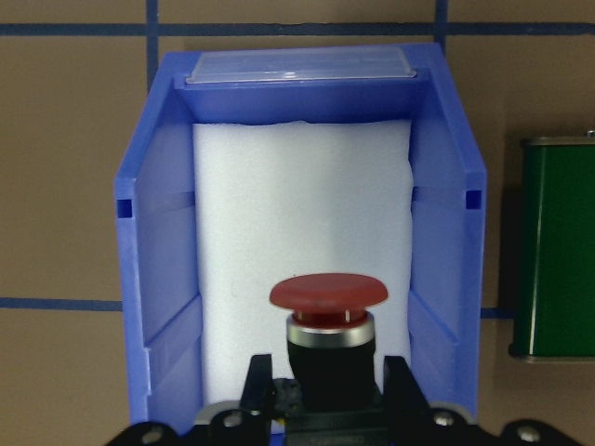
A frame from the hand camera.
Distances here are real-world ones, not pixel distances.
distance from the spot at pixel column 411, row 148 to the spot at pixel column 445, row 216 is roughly 0.096 m
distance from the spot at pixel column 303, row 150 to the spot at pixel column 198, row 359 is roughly 0.188 m
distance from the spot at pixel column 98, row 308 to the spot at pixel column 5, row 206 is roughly 0.121 m
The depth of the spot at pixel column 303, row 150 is 0.338 m.
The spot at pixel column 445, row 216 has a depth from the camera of 0.262 m.
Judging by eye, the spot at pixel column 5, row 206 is 0.380 m from the camera.
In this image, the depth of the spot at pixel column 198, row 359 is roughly 0.350 m.
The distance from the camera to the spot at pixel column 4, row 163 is 0.376 m.
